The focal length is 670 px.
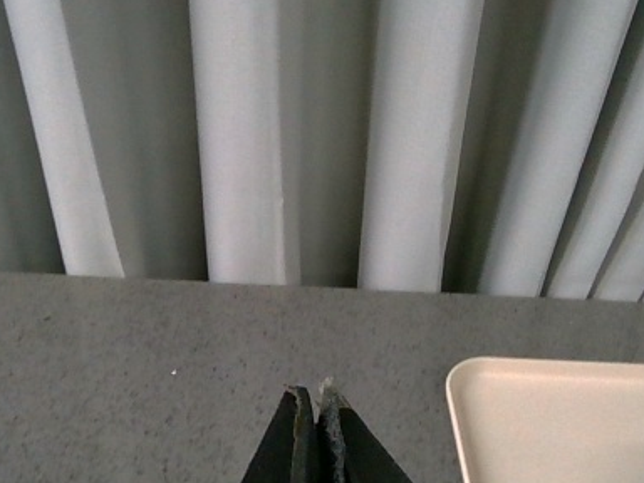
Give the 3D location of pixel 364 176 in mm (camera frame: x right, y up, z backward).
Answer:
(33, 52, -549)

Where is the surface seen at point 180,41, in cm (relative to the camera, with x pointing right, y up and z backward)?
(-10.3, 14.5, -48.2)

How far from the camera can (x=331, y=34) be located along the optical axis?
0.47m

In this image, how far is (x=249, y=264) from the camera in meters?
0.56

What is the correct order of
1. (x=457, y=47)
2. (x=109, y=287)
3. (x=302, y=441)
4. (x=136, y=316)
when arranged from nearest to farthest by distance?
(x=302, y=441)
(x=457, y=47)
(x=136, y=316)
(x=109, y=287)

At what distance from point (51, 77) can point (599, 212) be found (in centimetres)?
40.8

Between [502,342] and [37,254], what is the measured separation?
40.8 cm

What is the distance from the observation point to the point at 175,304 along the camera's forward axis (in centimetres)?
54.5

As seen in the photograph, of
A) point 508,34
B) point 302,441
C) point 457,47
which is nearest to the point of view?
point 302,441

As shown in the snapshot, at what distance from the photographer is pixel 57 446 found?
40.2 cm

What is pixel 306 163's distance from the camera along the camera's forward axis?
1.695 feet

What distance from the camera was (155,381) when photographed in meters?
0.46

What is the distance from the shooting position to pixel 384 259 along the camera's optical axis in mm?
559

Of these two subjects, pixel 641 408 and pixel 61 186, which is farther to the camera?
pixel 61 186

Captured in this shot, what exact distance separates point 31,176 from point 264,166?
0.688 feet

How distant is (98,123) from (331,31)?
17.7 cm

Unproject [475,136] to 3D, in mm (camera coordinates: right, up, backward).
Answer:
(117, 81, -537)

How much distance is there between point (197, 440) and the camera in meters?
0.42

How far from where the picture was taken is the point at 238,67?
44.9 centimetres

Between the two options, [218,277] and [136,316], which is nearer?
[136,316]

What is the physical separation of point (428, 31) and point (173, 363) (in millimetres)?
287

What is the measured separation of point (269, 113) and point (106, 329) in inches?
8.26

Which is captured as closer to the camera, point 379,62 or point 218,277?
point 379,62
